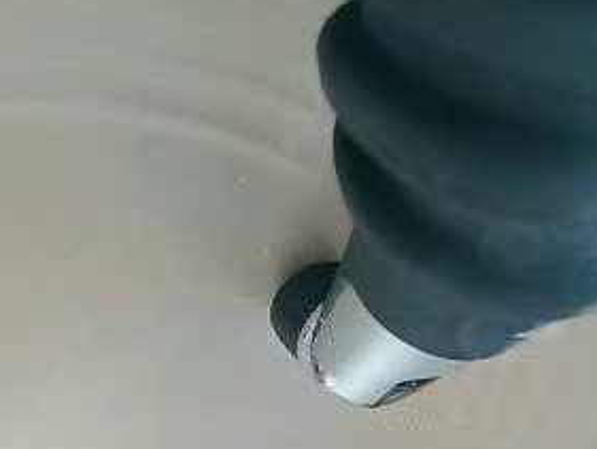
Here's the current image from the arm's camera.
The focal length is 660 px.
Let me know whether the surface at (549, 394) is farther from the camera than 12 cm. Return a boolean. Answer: true
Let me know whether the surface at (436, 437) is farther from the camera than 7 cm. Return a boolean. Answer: true
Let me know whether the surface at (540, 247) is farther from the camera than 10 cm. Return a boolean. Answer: false
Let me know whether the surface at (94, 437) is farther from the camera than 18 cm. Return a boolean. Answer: false
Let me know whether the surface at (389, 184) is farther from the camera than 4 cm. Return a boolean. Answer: true
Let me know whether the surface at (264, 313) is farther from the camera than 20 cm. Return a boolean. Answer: false
